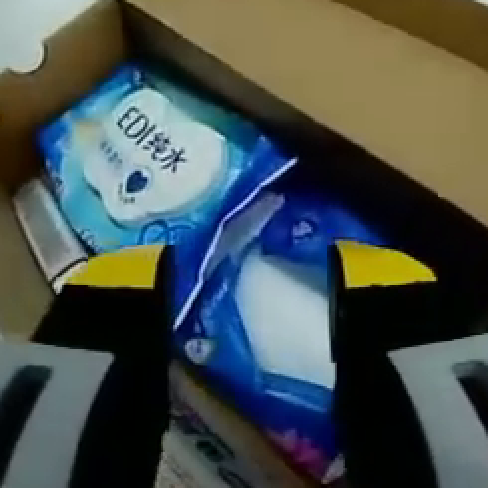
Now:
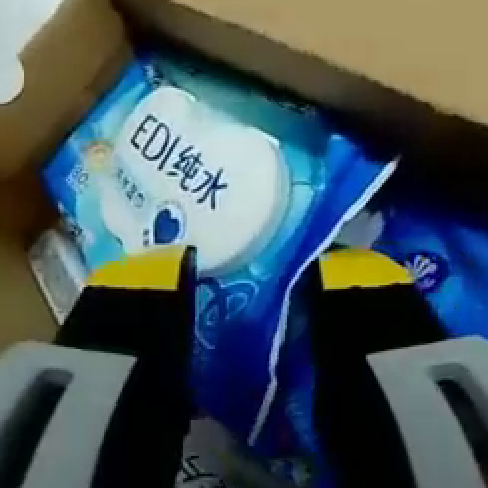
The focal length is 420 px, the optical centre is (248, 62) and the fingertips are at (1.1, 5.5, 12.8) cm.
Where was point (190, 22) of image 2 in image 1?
[178, 46]
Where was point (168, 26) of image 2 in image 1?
[160, 45]
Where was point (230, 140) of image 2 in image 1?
[191, 132]
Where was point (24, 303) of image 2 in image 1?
[6, 228]
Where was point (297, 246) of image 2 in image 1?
[224, 203]
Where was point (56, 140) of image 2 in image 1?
[55, 111]
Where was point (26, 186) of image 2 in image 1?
[23, 140]
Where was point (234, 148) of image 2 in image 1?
[193, 137]
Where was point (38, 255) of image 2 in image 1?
[22, 197]
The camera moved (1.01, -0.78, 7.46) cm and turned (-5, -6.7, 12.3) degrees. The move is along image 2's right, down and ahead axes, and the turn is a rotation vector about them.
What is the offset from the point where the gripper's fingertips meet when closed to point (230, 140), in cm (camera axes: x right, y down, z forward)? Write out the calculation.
Match in image 1: (191, 132)
Lens distortion: small
Corrected for the turn = (191, 132) rotated by (5, 6.7, -12.3) degrees = (252, 100)
Disparity in y = 100 - 140 = -40 px
Pixels from centre = 100 - 62 = 38 px
Depth = (focal length · move down - pixels from centre · move ahead) / disparity = (420 · (-0.78) - 38 · 7.46) / (-40) = (-327.6 - 283.48) / (-40) = -611.08 / (-40) = 15.3 cm
Right of the camera = (x - centre x) · depth / focal length = (230 - 248) · 15.3 / 420 = -0.7 cm
Down from the camera = (y - centre y) · depth / focal length = (140 - 62) · 15.3 / 420 = 2.8 cm
From the fingertips = (right, down, depth) - fingertips = (-0.7, 2.8, 15.3) - (1.1, 5.5, 12.8) = (-1.8, -2.7, 2.5) cm
Between the fingers? no
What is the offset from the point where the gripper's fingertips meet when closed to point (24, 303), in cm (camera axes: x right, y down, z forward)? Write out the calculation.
Match in image 1: (6, 228)
Lens distortion: too large to triangulate
Depth ≈ 15.3 cm
Right of the camera ≈ -10.5 cm
Down from the camera ≈ 11.4 cm
From the fingertips = (right, down, depth) - fingertips = (-10.5, 11.4, 15.3) - (1.1, 5.5, 12.8) = (-11.6, 5.9, 2.5) cm
Between the fingers? no
